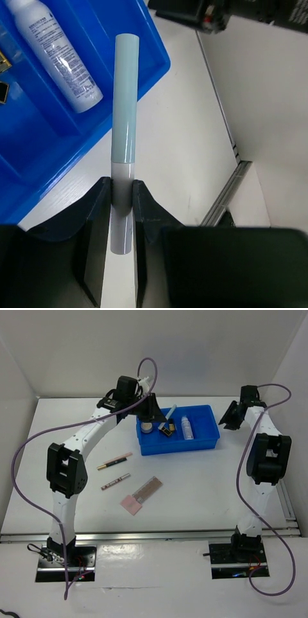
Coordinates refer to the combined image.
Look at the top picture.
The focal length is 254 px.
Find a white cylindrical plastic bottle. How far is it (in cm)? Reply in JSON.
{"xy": [54, 53], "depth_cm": 29.2}
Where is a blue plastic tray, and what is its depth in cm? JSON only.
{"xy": [153, 60], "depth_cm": 35.6}
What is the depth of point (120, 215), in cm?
14.4
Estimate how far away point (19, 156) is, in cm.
30.2
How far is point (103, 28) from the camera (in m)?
0.351
